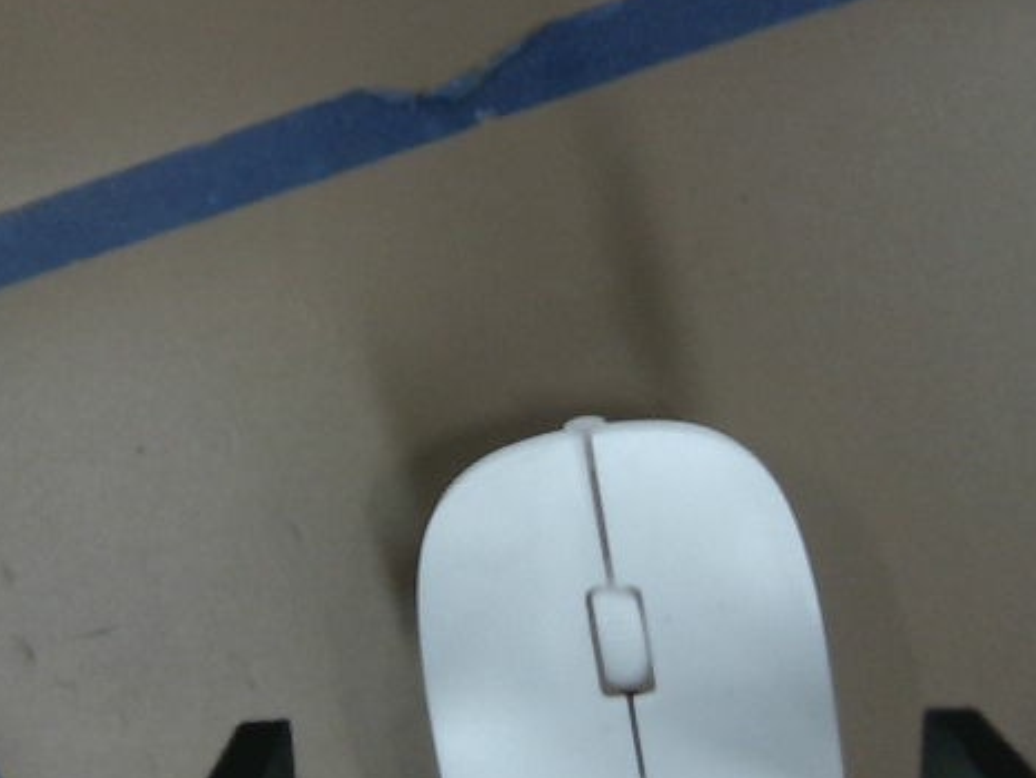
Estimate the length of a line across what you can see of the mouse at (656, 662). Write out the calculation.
Physical size ~ 5.7 cm
Opposite edges: (426, 686), (826, 646)
Apparent size = sqrt((826 - 426)**2 + (686 - 646)**2) = 402 px
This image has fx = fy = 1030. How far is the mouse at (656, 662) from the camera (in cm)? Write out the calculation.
Depth = focal length * physical size / apparent size = 1030 * 5.7 / 402 = 14.6 cm
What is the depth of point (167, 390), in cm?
15.4
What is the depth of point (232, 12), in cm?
13.9
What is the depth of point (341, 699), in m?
0.169
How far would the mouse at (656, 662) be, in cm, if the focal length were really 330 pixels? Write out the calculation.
Depth = focal length * physical size / apparent size = 330 * 5.7 / 402 = 4.7 cm
